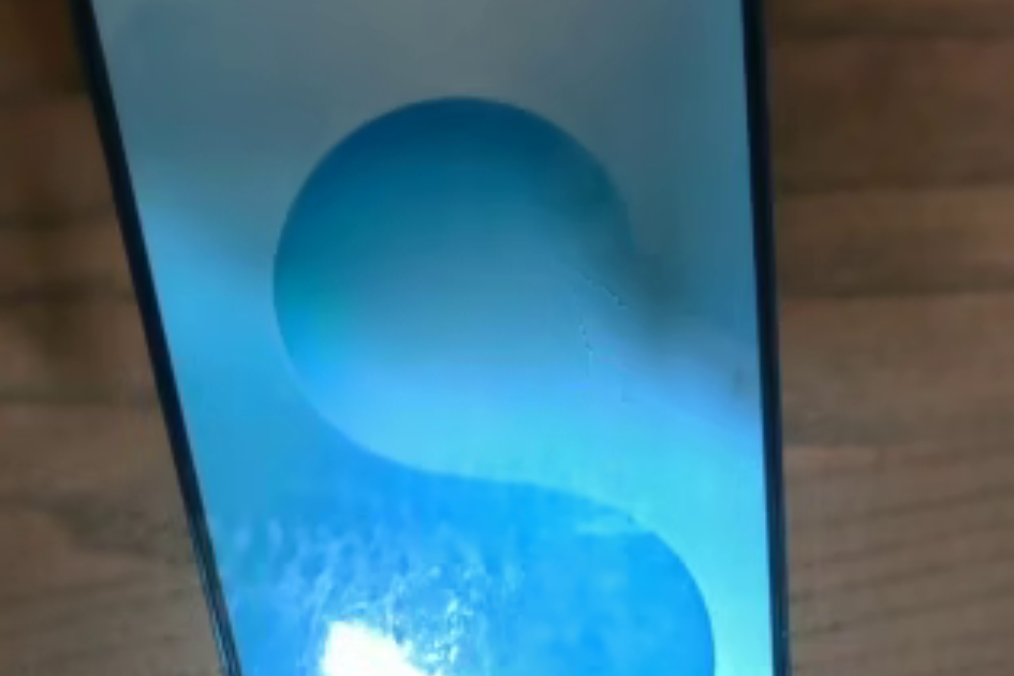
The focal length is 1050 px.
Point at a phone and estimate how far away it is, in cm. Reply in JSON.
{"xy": [426, 62], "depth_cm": 11.5}
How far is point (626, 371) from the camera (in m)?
0.127
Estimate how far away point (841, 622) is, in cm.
15.0
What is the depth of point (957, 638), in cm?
15.2
